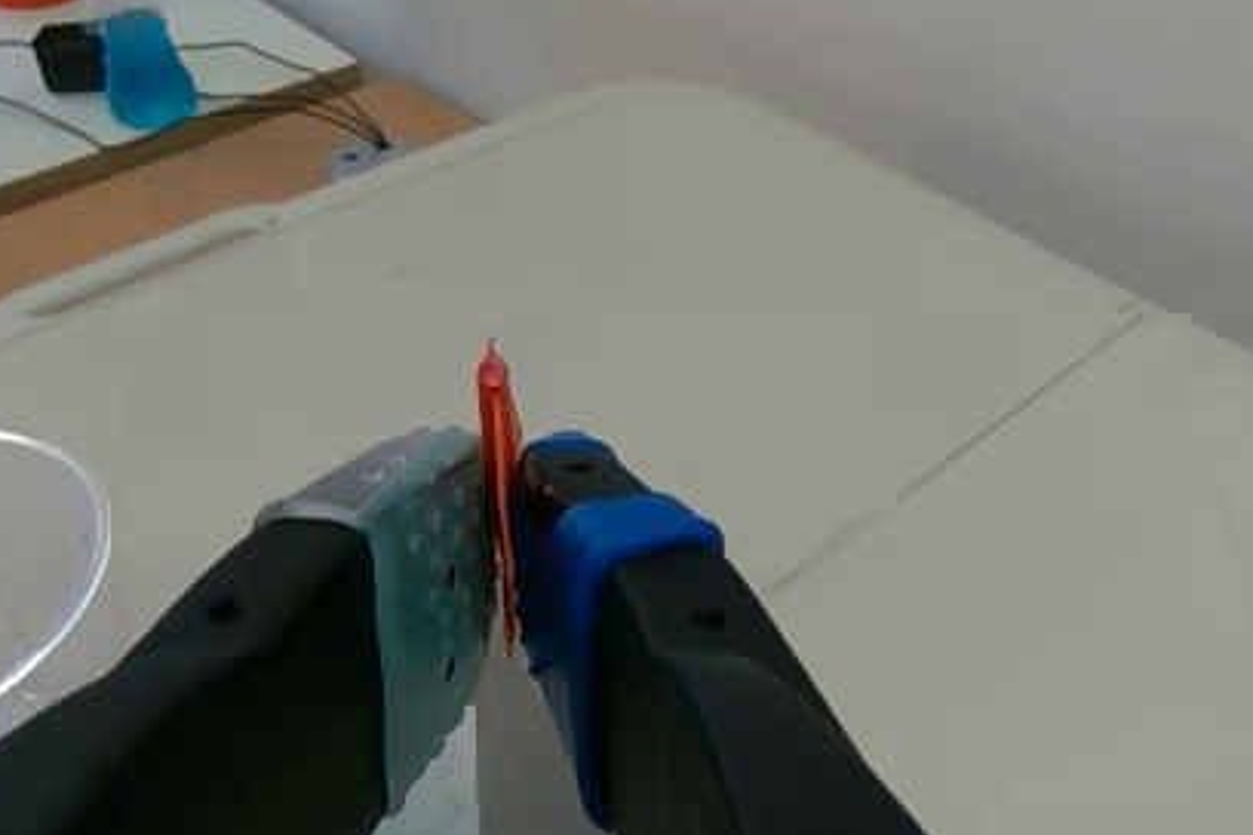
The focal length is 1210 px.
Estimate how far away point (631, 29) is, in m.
0.791
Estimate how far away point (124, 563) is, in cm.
35.2
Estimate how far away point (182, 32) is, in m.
1.066
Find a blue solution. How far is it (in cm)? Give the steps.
Pixel: (148, 84)
Opposite edges: (125, 14), (163, 128)
Size in the image = √((163 - 125)² + (128 - 14)²) = 120 px
Physical size ≈ 8.8 cm
Distance = focal length · physical size / size in the image = 1210 · 8.8 / 120 = 88.7 cm
